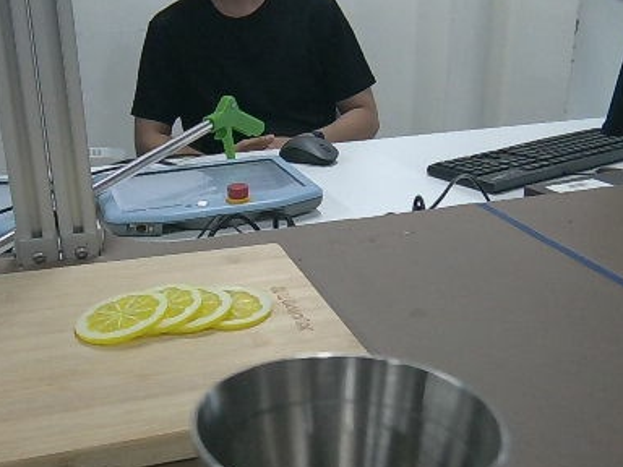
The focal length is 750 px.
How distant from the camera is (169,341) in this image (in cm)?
44.9

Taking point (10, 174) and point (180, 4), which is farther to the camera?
point (180, 4)

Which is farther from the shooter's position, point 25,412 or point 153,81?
point 153,81

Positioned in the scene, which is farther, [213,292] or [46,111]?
[46,111]

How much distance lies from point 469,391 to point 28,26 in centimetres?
50.0

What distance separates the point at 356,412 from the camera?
0.14 metres

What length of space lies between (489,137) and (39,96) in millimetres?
1069

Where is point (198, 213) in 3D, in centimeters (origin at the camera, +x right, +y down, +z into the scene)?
(-14.6, -2.6, 97.0)

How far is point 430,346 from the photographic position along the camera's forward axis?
483 mm

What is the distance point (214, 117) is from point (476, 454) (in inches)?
43.92

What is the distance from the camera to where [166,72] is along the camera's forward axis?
5.627ft

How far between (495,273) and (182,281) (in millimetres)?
244

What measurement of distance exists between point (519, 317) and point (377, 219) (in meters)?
0.22

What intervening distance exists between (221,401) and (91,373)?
1.022 ft

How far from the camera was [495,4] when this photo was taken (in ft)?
8.20

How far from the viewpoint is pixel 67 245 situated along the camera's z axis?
0.59 m

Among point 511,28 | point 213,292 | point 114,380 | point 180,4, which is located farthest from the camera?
point 511,28

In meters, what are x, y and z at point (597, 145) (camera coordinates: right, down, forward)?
(0.492, -0.151, 1.333)

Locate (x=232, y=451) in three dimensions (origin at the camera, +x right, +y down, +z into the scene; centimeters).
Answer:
(-1.4, 3.7, 12.7)

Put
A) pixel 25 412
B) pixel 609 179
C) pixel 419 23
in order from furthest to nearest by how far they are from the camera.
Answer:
pixel 419 23
pixel 609 179
pixel 25 412

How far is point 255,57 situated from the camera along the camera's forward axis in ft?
5.57

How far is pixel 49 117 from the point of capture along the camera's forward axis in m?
0.56

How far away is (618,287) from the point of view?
57.1 cm
